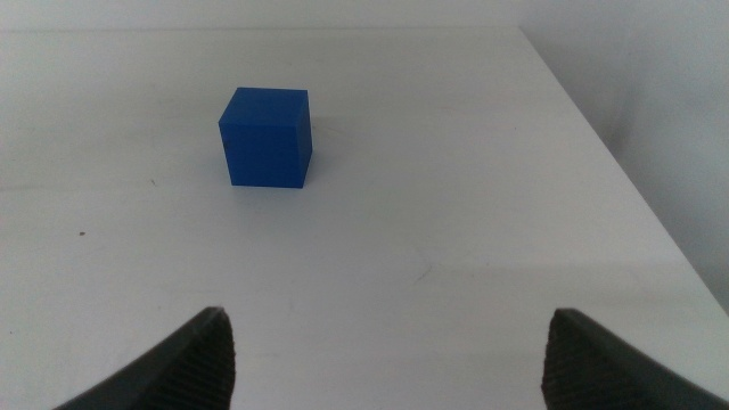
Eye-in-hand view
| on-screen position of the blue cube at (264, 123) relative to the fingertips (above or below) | Above. |
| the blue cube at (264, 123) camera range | 13.2 inches. |
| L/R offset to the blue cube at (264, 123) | 2.8 inches left. |
